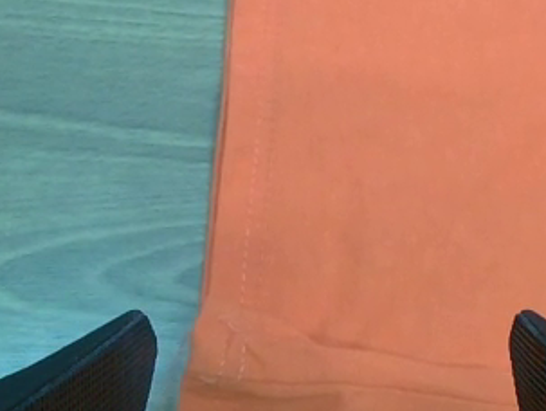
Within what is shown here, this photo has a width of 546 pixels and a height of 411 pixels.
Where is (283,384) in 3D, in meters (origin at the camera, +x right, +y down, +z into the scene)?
(0.004, 0.059, 0.231)

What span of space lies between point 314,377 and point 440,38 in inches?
5.65

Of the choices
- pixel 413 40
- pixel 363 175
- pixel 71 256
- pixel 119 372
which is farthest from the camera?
pixel 413 40

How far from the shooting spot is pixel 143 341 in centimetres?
14.7

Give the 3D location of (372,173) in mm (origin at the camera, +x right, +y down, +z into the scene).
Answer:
(37, -12, 259)

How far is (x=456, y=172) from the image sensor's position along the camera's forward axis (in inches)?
10.36

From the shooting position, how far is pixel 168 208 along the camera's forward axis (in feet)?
0.808

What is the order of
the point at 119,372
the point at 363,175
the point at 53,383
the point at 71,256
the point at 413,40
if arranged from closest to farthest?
the point at 53,383, the point at 119,372, the point at 71,256, the point at 363,175, the point at 413,40

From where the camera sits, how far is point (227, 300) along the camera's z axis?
0.239 m

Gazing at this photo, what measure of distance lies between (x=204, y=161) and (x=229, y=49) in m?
0.045

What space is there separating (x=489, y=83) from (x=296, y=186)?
92 mm

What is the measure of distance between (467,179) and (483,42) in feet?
0.201

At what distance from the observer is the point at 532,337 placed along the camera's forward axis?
127mm

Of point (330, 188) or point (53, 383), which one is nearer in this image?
point (53, 383)

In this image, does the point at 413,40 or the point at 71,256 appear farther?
the point at 413,40

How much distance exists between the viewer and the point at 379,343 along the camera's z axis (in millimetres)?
239

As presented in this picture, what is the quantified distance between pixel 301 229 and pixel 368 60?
7.4cm

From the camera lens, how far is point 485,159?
266 mm

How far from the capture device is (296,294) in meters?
0.242

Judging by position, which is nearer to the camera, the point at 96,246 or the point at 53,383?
the point at 53,383

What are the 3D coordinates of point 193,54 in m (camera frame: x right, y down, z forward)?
(-0.028, -0.055, 0.265)

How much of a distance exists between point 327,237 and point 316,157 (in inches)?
1.18

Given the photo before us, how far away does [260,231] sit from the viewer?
247 millimetres
